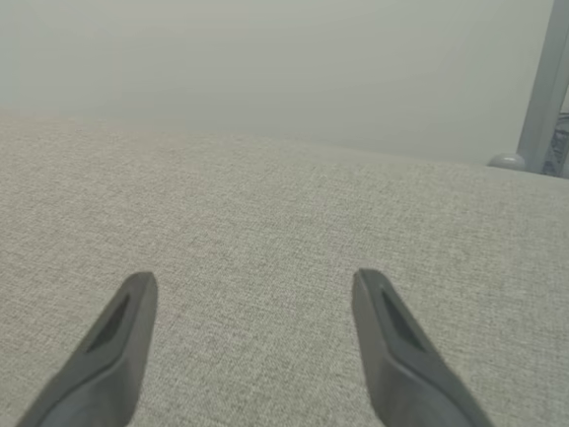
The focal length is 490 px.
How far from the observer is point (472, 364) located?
16.9 cm

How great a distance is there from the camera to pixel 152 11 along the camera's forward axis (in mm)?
627

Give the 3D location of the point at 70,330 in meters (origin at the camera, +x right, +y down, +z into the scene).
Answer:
(-0.086, 0.047, 0.187)

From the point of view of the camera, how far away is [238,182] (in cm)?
29.0

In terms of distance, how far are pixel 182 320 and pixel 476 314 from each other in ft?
0.375

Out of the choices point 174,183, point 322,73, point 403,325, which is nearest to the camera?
point 403,325

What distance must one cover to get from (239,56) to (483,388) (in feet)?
1.771

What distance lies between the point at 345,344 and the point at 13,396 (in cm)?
12.1

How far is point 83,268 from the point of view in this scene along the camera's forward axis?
8.68 inches

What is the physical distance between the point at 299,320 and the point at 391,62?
0.444 m

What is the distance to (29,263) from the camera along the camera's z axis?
0.738 feet

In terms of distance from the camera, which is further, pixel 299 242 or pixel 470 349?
pixel 299 242

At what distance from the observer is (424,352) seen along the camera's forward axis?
8.2 cm

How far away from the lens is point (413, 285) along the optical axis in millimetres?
205

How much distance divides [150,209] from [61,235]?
0.158 ft

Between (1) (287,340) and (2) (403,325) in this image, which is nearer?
(2) (403,325)

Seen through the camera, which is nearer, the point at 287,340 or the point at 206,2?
the point at 287,340

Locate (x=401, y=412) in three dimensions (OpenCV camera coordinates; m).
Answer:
(0.019, 0.032, 0.079)

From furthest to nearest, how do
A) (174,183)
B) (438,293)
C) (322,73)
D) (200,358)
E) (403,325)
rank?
(322,73), (174,183), (438,293), (200,358), (403,325)

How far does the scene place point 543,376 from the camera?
0.539 feet

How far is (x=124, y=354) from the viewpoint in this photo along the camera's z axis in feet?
0.256

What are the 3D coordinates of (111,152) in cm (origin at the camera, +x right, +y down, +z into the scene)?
(-12.4, -4.4, 34.3)

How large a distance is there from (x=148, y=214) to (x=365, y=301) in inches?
7.38
